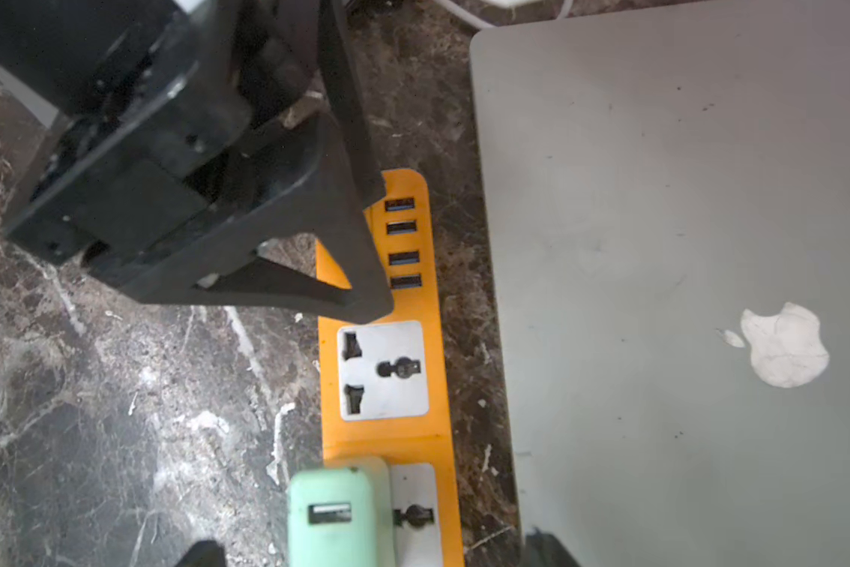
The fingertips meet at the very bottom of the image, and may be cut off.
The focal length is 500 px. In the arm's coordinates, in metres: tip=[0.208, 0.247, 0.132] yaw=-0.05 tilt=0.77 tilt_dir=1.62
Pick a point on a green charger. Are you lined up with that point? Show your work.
Green charger: at (342, 519)
Where the gripper would land if lowered straight down: (392, 520)
Error right in the picture ≈ -0.013 m
Error up in the picture ≈ 0.001 m
Picture right, in the arm's axes = (cos(yaw), sin(yaw)) = (cos(-0.05), sin(-0.05)) = (0.999, -0.050)
Picture up, in the arm's axes = (-sin(yaw), cos(yaw)) = (0.050, 0.999)
Move = error right · picture right + error up · picture up = -0.013 · (0.999, -0.050) + 0.001 · (0.050, 0.999) = (-0.013, 0.002) m
New position = tip + move = (0.208, 0.247) + (-0.013, 0.002) = (0.195, 0.249) m
Length of the move = √((-0.013)² + 0.002²) = 0.013 m
Lined up (within 0.02 m)? 0.013 < 0.02, so yes
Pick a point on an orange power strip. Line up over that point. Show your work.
Orange power strip: at (407, 441)
Where the gripper would land if lowered straight down: (392, 520)
Error right in the picture ≈ 0.004 m
Error up in the picture ≈ 0.020 m
Picture right, in the arm's axes = (cos(yaw), sin(yaw)) = (cos(-0.05), sin(-0.05)) = (0.999, -0.050)
Picture up, in the arm's axes = (-sin(yaw), cos(yaw)) = (0.050, 0.999)
Move = error right · picture right + error up · picture up = 0.004 · (0.999, -0.050) + 0.020 · (0.050, 0.999) = (0.005, 0.020) m
New position = tip + move = (0.208, 0.247) + (0.005, 0.020) = (0.213, 0.267) m
Length of the move = √(0.005² + 0.020²) = 0.021 m
Lined up to begin with (within 0.02 m)? 0.021 ≥ 0.02, so no
